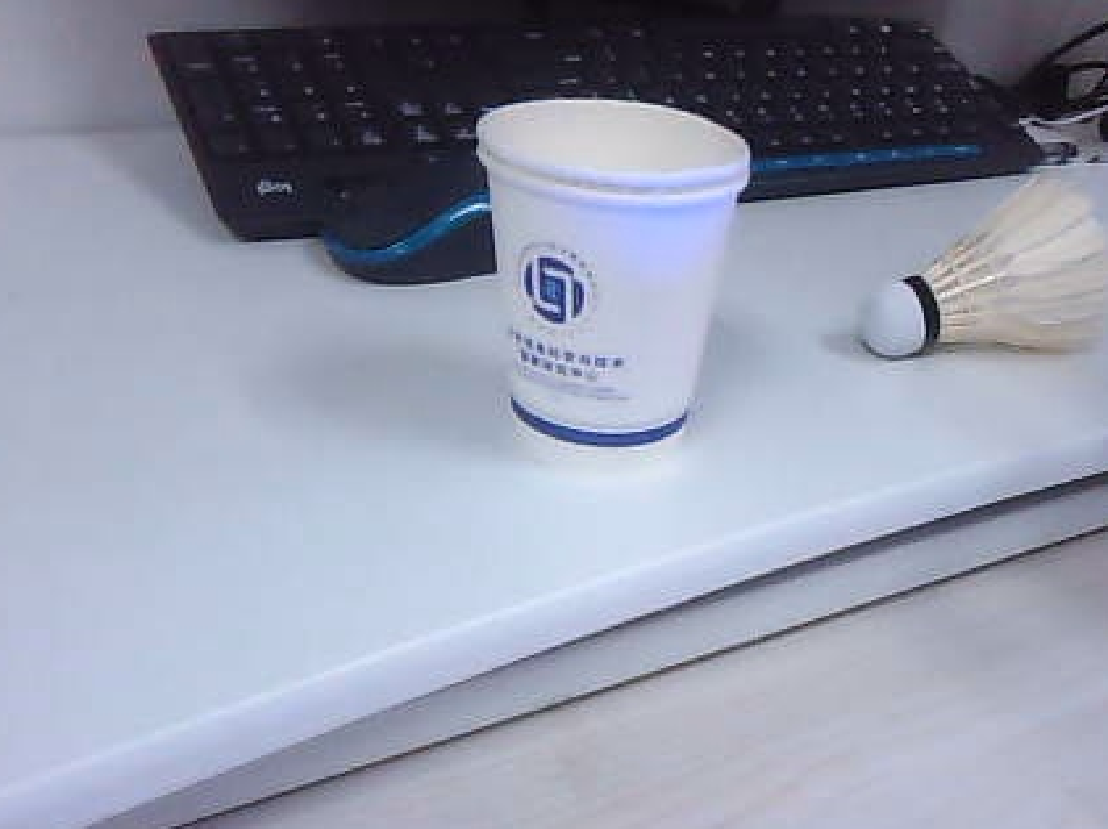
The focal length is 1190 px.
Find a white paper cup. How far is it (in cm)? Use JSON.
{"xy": [614, 193], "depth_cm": 28.9}
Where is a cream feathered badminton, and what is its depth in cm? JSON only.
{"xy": [1027, 282], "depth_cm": 43.2}
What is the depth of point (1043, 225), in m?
0.441
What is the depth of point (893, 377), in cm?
42.8
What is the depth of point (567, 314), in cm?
31.5
